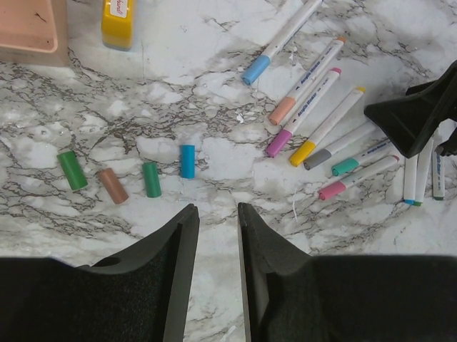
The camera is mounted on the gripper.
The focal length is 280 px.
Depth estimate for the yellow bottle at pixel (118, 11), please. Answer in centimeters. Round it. 18 cm
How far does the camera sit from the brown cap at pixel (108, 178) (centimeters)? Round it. 23 cm
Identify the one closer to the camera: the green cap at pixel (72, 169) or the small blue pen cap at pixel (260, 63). The green cap
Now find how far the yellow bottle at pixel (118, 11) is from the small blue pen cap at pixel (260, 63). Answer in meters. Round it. 0.13 m
